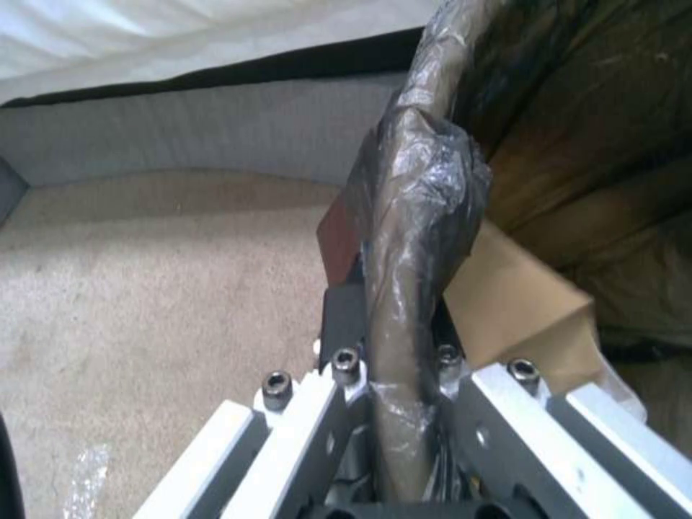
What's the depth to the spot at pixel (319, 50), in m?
0.512 metres
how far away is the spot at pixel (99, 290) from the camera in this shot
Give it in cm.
62.2 centimetres
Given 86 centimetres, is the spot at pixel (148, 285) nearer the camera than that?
yes
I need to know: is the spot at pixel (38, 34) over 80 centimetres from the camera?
no
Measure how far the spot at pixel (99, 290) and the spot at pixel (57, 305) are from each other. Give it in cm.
7.1 centimetres
